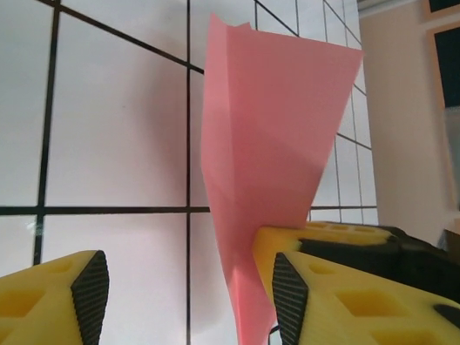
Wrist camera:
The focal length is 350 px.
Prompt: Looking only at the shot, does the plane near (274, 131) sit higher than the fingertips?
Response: yes

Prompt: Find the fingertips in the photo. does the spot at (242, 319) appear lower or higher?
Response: lower

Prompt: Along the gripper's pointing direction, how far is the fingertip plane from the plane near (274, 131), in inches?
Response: 3 in

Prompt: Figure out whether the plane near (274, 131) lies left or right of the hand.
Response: right

